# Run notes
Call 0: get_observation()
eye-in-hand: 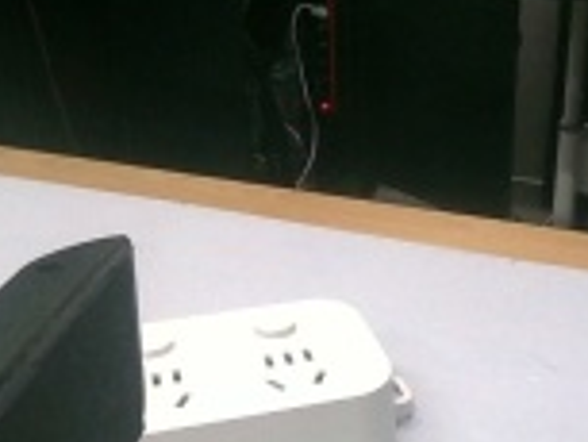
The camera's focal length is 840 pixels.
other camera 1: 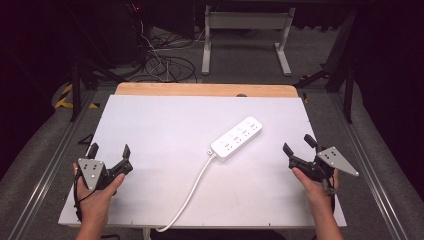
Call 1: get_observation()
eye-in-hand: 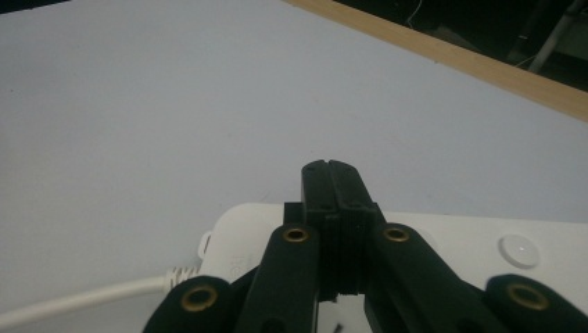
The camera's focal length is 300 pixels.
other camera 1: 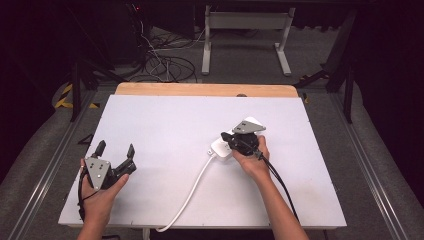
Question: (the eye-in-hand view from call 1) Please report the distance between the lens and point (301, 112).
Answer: 0.24 m

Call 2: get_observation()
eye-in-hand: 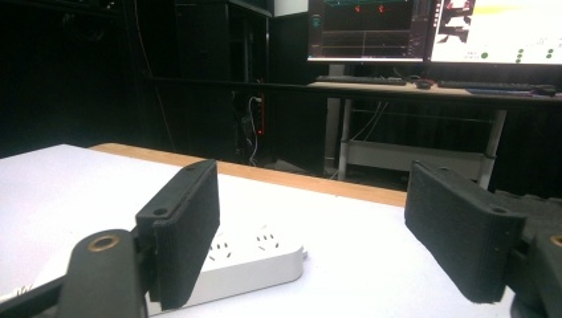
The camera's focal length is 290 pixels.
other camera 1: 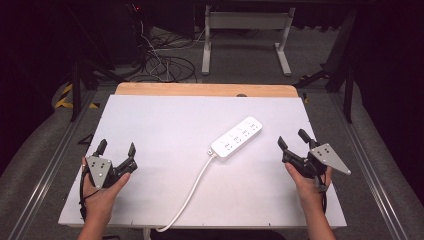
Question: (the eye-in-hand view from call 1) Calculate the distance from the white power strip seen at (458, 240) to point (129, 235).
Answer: 0.17 m

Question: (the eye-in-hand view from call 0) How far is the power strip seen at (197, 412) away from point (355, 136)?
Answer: 2.22 m

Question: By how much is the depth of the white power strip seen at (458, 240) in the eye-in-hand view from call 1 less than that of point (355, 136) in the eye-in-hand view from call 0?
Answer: 2.30 m

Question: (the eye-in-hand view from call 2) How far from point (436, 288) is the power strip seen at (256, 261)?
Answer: 0.16 m

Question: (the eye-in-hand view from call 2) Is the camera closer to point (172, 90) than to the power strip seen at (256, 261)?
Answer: nope

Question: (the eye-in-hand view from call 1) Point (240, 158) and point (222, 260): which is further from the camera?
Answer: point (240, 158)

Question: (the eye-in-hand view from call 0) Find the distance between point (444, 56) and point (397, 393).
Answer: 1.99 m

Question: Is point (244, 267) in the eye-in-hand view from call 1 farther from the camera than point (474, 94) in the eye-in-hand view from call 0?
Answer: nope

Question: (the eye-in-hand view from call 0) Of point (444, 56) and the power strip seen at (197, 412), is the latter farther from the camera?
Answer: nope

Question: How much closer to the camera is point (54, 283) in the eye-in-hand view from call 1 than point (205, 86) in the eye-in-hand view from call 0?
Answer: 1.63 m

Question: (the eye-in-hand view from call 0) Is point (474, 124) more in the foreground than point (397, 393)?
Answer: nope

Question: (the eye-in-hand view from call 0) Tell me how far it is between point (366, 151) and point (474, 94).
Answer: 0.39 m

